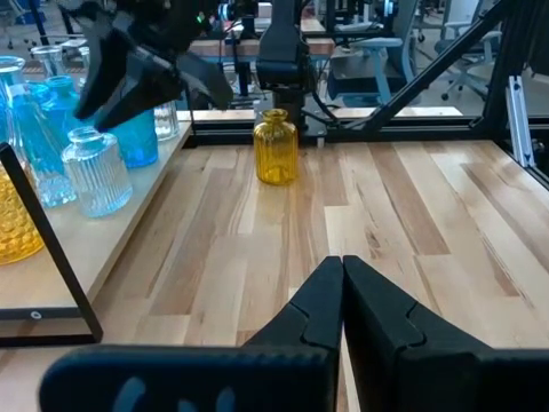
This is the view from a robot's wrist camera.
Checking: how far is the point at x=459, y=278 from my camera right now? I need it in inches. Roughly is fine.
roughly 14 inches
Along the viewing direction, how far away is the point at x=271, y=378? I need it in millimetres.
roughly 35 millimetres
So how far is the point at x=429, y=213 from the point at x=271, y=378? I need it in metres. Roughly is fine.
roughly 0.46 metres
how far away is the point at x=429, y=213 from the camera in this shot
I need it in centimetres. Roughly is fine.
roughly 45 centimetres
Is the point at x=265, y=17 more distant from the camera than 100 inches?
no
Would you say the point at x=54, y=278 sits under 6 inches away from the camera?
no
